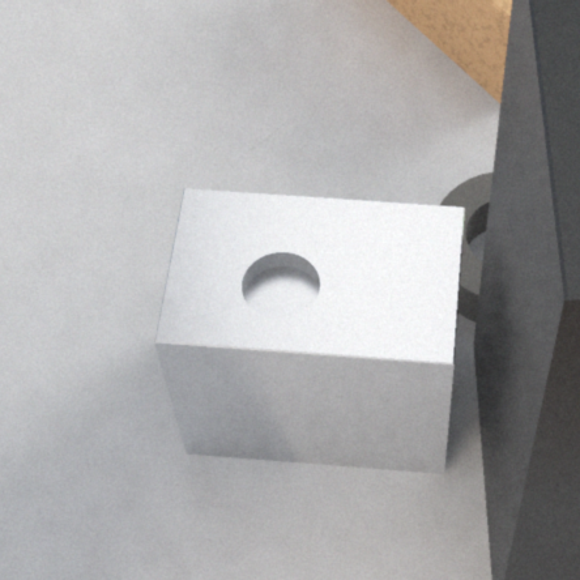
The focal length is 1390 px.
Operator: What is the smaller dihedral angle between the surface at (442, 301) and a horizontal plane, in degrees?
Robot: 0
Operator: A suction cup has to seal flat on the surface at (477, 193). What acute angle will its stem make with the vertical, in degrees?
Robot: 0
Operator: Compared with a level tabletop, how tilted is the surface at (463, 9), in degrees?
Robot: 90
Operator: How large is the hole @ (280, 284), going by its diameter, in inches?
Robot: 0.9
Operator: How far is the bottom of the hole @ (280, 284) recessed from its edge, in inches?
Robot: 0.3
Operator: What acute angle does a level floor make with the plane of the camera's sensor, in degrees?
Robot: 32
